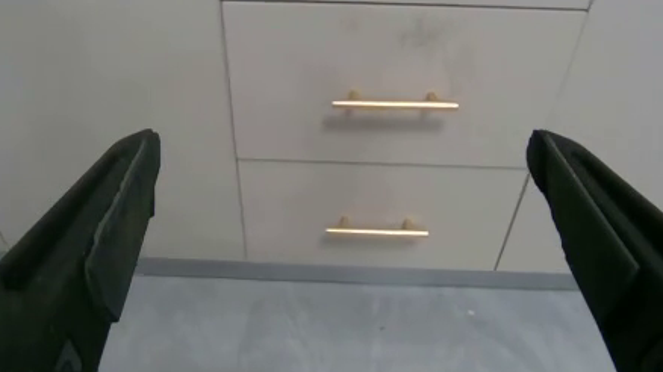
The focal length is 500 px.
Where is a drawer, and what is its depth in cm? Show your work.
Location: (480, 56)
Opposite edges: (231, 79), (558, 89)
Apparent size = √((558 − 231)² + (89 − 79)²) = 327 px
Real size ≈ 37.5 cm
Distance = focal length × real size / apparent size = 500 × 37.5 / 327 = 57.3 cm
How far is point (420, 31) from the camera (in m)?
0.53
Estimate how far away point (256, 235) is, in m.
0.73
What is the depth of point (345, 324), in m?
0.79
